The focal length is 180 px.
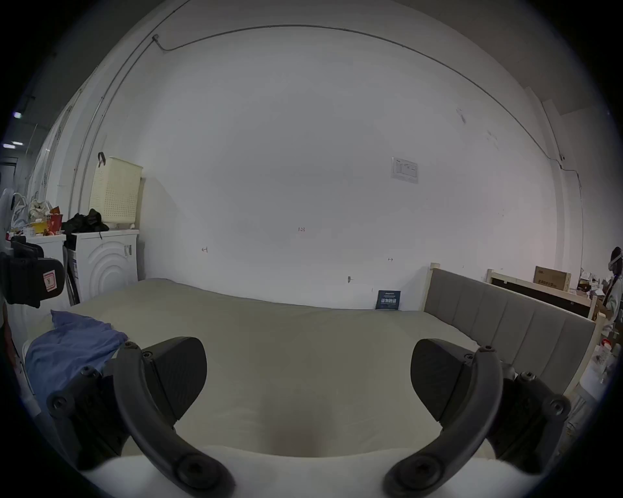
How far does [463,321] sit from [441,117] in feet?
5.28

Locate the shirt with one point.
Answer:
(69, 344)

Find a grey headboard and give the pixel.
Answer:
(506, 324)

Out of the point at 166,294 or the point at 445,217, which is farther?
the point at 445,217

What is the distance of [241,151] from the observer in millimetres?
1056

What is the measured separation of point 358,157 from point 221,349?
1.27 meters

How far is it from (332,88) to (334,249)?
3.985 feet

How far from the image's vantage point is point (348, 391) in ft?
1.40

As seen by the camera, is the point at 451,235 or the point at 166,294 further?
the point at 451,235

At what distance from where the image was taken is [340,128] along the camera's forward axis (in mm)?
1067

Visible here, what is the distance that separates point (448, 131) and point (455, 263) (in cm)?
113.8

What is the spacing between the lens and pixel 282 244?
1125 mm

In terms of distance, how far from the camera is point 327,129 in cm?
106.5

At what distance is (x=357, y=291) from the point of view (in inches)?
46.14

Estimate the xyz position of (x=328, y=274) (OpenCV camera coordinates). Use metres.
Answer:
(0.104, 0.159, 1.153)

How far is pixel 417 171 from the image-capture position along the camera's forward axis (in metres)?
1.12

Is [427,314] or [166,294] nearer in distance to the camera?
[166,294]

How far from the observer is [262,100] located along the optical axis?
1018mm

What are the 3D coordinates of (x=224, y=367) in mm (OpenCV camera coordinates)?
(-271, 368, 457)
